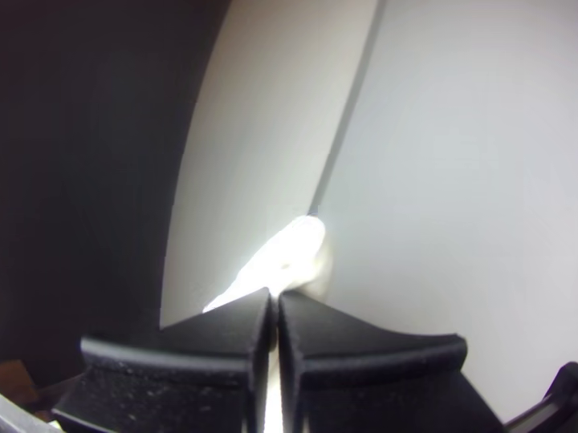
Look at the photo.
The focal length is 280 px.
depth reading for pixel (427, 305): 56.2 centimeters
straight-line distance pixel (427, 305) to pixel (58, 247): 109.7 centimeters
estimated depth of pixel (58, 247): 68.0 centimeters
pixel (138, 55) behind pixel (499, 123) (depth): 21.7 centimeters
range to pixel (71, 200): 67.7 centimeters
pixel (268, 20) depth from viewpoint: 72.3 centimeters
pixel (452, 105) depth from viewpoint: 49.4 centimeters
